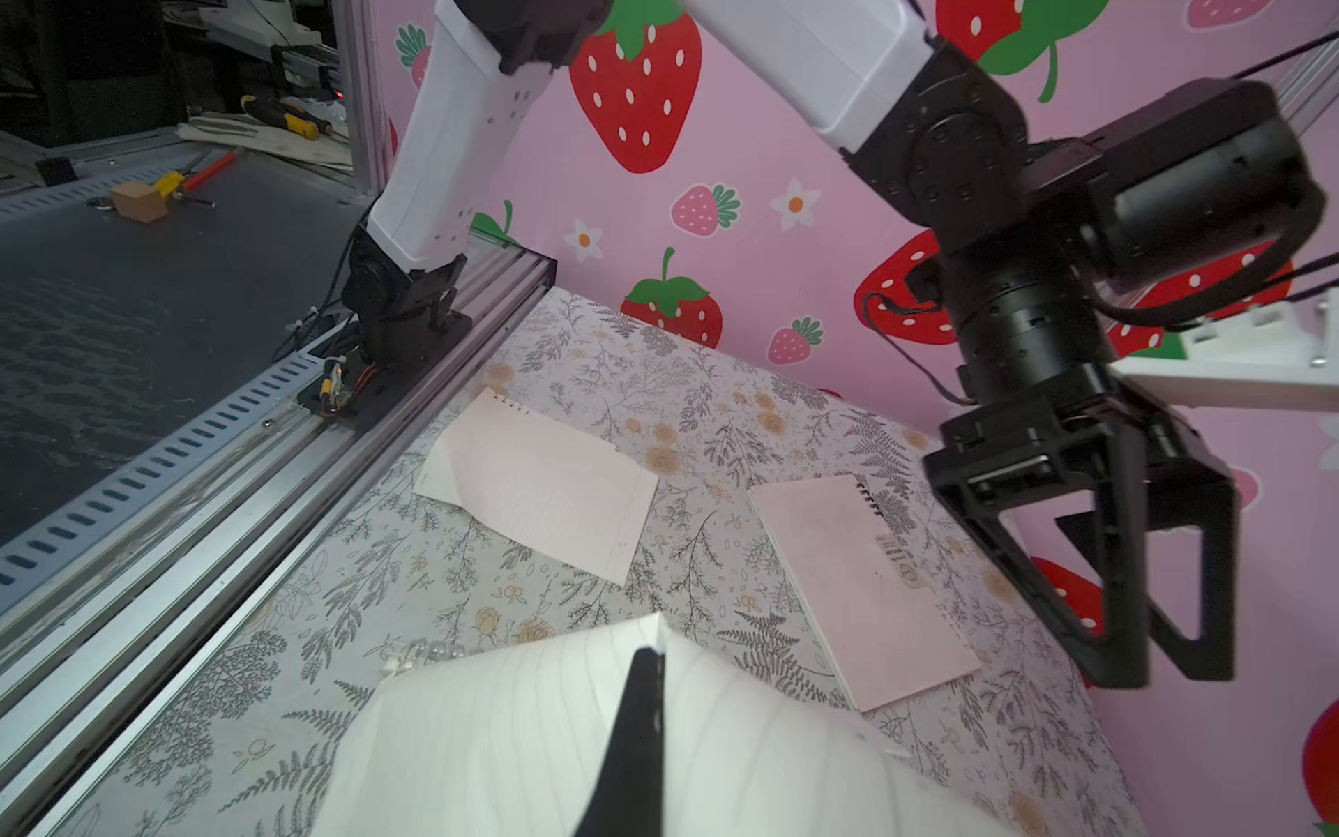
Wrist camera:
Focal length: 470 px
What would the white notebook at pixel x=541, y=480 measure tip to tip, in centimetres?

21 centimetres

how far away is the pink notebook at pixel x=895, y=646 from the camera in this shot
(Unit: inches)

17 inches

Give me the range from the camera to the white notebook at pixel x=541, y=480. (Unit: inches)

18 inches

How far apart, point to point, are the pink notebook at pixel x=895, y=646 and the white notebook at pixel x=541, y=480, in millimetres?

366 millimetres

